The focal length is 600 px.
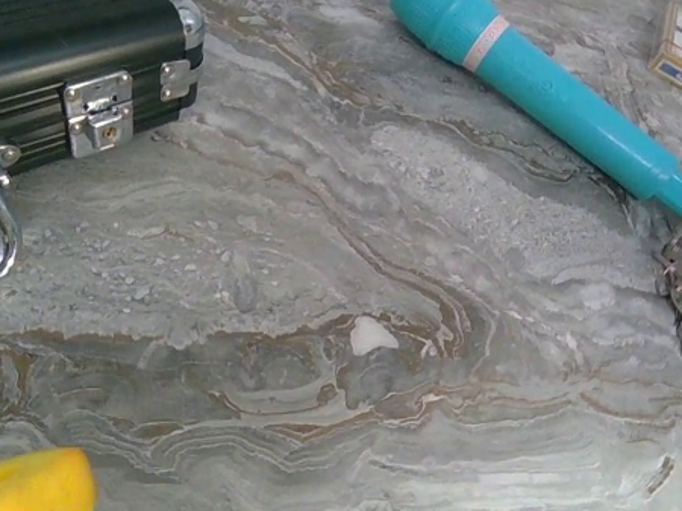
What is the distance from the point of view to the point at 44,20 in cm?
22.0

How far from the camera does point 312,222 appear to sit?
0.285 m

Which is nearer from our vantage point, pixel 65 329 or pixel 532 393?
pixel 65 329

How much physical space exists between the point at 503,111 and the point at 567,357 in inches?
6.48

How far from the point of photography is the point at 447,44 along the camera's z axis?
350mm

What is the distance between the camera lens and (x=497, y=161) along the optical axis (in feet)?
1.122

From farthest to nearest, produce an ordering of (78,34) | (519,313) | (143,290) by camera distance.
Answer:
1. (519,313)
2. (143,290)
3. (78,34)

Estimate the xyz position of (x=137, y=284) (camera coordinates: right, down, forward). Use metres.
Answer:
(-0.082, 0.012, 0.245)

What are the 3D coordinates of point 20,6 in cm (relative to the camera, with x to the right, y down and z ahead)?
(-11.5, -9.0, 22.0)

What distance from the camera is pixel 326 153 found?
31.0cm

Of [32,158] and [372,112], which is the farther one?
[372,112]

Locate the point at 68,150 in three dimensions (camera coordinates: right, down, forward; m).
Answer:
(-0.112, -0.043, 0.251)

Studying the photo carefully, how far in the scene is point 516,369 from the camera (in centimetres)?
27.1

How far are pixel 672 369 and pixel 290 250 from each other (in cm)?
20.4

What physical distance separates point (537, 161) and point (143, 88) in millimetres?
225

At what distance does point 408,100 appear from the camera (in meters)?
0.349

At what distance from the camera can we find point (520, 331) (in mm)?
283

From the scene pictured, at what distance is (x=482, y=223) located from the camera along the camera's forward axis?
0.313 meters

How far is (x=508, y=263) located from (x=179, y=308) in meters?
0.163

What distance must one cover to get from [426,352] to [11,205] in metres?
0.184

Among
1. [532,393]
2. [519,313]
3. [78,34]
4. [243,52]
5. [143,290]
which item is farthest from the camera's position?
[243,52]

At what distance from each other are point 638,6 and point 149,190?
45.1 cm
